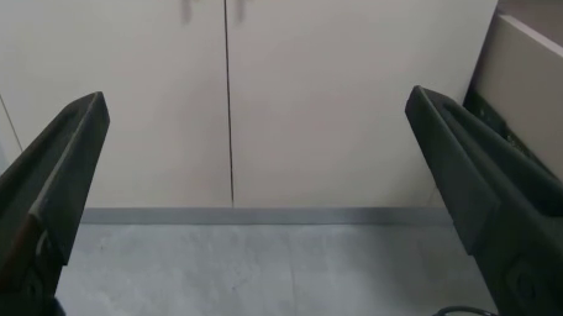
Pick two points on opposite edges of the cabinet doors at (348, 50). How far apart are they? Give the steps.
Real span ≈ 39.3 cm
Edge pixels: (229, 50), (479, 50)
Span in pixels = 479 − 229 = 250 px
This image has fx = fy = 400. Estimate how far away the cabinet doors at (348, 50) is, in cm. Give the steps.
Distance from the camera = focal length × real span ÷ span in pixels = 400 × 39.3 ÷ 250 = 62.9 cm
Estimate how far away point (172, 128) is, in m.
0.712
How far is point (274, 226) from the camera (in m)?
0.911
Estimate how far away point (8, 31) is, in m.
0.598
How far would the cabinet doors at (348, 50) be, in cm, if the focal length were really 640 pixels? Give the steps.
Distance from the camera = focal length × real span ÷ span in pixels = 640 × 39.3 ÷ 250 = 100.6 cm
